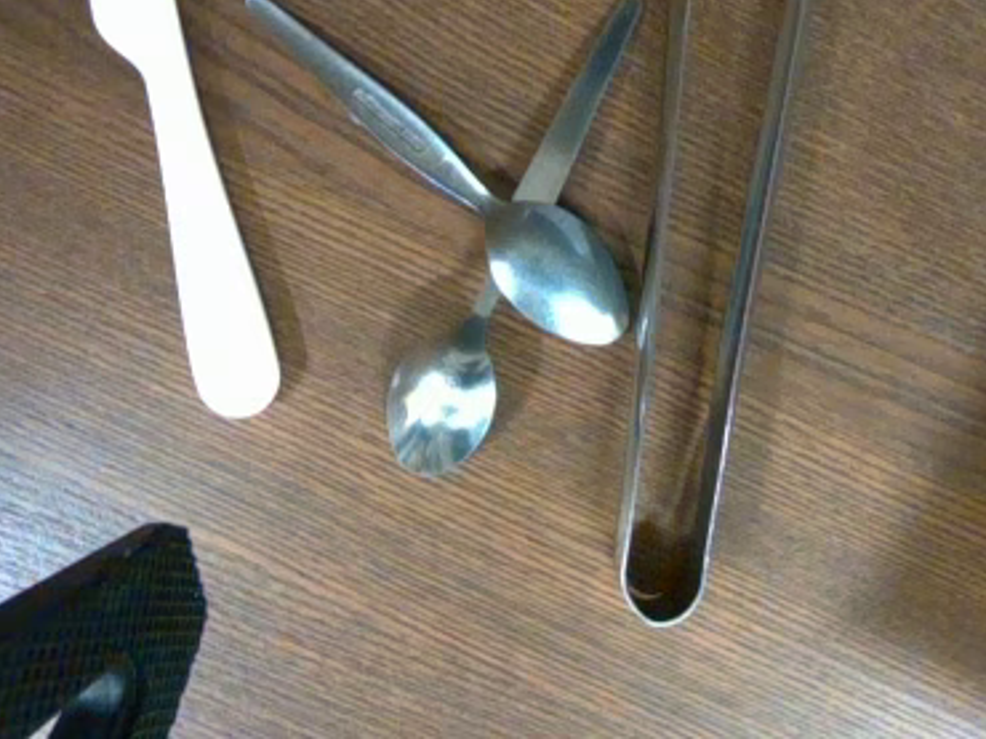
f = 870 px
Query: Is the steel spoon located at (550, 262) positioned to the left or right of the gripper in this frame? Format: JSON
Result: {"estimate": "left"}
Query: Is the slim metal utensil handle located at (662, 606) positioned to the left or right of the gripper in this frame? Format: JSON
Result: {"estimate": "right"}
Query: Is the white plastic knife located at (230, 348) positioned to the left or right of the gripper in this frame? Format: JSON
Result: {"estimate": "left"}
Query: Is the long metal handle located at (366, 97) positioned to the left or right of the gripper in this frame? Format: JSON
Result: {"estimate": "left"}
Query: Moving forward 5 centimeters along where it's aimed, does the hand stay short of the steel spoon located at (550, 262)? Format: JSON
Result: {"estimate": true}
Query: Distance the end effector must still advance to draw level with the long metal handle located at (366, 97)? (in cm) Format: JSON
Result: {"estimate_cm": 15.5}
